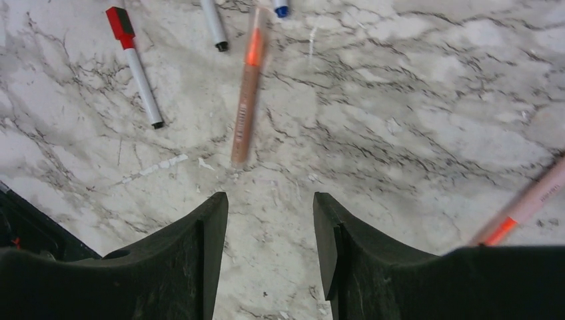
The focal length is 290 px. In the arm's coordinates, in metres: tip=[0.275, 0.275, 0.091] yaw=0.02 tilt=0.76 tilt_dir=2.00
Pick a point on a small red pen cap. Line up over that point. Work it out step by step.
Small red pen cap: at (116, 13)
Spot straight below the gripper: (311, 167)
Offset right in the picture ≈ -0.162 m
Offset up in the picture ≈ 0.123 m
Picture right, in the arm's axes = (cos(yaw), sin(yaw)) = (cos(0.02), sin(0.02)) = (1.000, 0.020)
Picture up, in the arm's axes = (-sin(yaw), cos(yaw)) = (-0.020, 1.000)
Move = offset right × picture right + offset up × picture up = -0.162 × (1.000, 0.020) + 0.123 × (-0.020, 1.000) = (-0.164, 0.120) m
New position = tip + move = (0.275, 0.275) + (-0.164, 0.120) = (0.111, 0.395) m
Distance to move = √((-0.164)² + 0.120²) = 0.203 m
Lined up before moving (within 0.02 m)? 0.203 ≥ 0.02, so no
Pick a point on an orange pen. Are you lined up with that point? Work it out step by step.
Orange pen: at (258, 23)
Spot straight below the gripper: (311, 167)
Offset right in the picture ≈ -0.039 m
Offset up in the picture ≈ 0.106 m
Picture right, in the arm's axes = (cos(yaw), sin(yaw)) = (cos(0.02), sin(0.02)) = (1.000, 0.020)
Picture up, in the arm's axes = (-sin(yaw), cos(yaw)) = (-0.020, 1.000)
Move = offset right × picture right + offset up × picture up = -0.039 × (1.000, 0.020) + 0.106 × (-0.020, 1.000) = (-0.041, 0.105) m
New position = tip + move = (0.275, 0.275) + (-0.041, 0.105) = (0.234, 0.380) m
Distance to move = √((-0.041)² + 0.105²) = 0.113 m
Lined up (within 0.02 m)? 0.113 ≥ 0.02, so no
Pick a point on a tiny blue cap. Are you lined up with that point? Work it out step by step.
Tiny blue cap: at (281, 15)
Spot straight below the gripper: (311, 167)
Offset right in the picture ≈ -0.020 m
Offset up in the picture ≈ 0.108 m
Picture right, in the arm's axes = (cos(yaw), sin(yaw)) = (cos(0.02), sin(0.02)) = (1.000, 0.020)
Picture up, in the arm's axes = (-sin(yaw), cos(yaw)) = (-0.020, 1.000)
Move = offset right × picture right + offset up × picture up = -0.020 × (1.000, 0.020) + 0.108 × (-0.020, 1.000) = (-0.022, 0.108) m
New position = tip + move = (0.275, 0.275) + (-0.022, 0.108) = (0.253, 0.383) m
Distance to move = √((-0.022)² + 0.108²) = 0.110 m
Lined up (within 0.02 m)? 0.110 ≥ 0.02, so no
